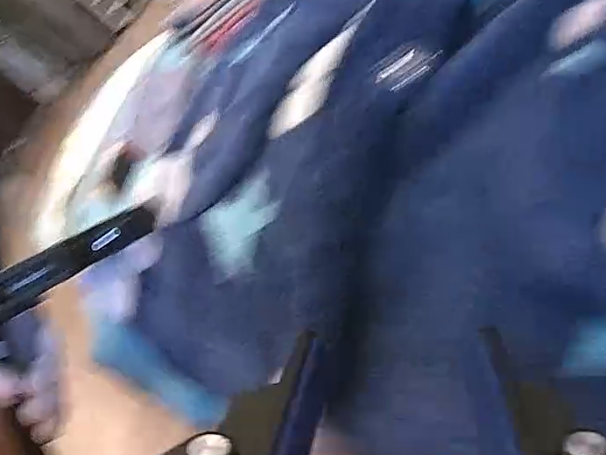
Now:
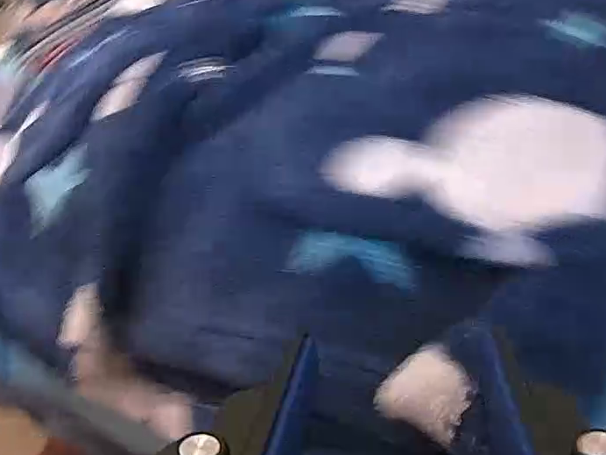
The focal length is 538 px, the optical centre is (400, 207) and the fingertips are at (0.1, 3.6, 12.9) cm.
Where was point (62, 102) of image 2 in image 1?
[232, 112]
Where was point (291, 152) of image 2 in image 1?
[553, 191]
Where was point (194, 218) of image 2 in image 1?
[431, 285]
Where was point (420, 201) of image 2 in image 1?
out of view
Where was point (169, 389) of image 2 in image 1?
out of view
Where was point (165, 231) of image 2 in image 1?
[392, 296]
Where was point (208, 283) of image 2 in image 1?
[462, 381]
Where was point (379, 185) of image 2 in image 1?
out of view
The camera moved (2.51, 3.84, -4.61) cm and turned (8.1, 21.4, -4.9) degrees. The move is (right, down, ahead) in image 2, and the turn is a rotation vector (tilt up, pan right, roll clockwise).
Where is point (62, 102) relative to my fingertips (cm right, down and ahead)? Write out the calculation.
Same point in image 1: (232, 112)
Lens distortion: too large to triangulate
Estimated depth ≈ 27.3 cm
Right of the camera ≈ -20.4 cm
Down from the camera ≈ -6.4 cm
From the fingertips = (right, down, depth) − fingertips = (-20.4, -6.4, 27.3) − (0.1, 3.6, 12.9) = (-20.5, -10.0, 14.4) cm
Is that point where the fingertips would close? no
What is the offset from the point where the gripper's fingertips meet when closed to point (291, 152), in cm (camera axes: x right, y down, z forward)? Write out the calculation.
Same point in image 1: (553, 191)
Lens distortion: small
Without the rotation = (553, 191) rotated by (-8.1, -21.4, 4.9) degrees = (346, 272)
Parallax in y = 272 − 152 = 120 px
Pixels from centre = 272 − 207 = 65 px
Depth = (focal length × move down − pixels from centre × move ahead) ÷ parallax = (538 × 3.84 − 65 × (-4.61)) ÷ 120 = (2065.92 − (-299.65)) ÷ 120 = 2365.57 ÷ 120 = 19.7 cm
Right of the camera = (x − centre x) × depth ÷ focal length = (291 − 400) × 19.7 ÷ 538 = -4.0 cm
Down from the camera = (y − centre y) × depth ÷ focal length = (152 − 207) × 19.7 ÷ 538 = -2.0 cm
From the fingertips = (right, down, depth) − fingertips = (-4.0, -2.0, 19.7) − (0.1, 3.6, 12.9) = (-4.1, -5.6, 6.8) cm
Is that point where the fingertips would close? no
